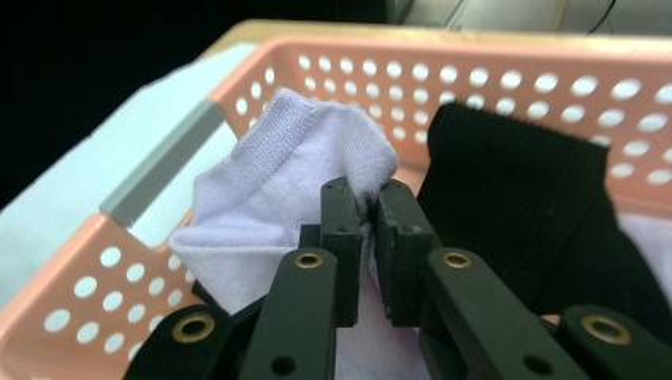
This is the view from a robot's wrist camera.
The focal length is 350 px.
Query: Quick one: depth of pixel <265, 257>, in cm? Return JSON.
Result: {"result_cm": 10.9}
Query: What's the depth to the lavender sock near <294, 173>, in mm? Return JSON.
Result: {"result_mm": 136}
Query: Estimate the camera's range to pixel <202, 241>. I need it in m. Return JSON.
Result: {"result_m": 0.135}
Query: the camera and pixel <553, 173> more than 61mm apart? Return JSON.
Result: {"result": true}
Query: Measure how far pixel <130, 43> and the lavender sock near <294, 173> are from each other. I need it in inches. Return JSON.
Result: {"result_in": 48.1}
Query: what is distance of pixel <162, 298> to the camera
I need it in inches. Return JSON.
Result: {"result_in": 7.0}
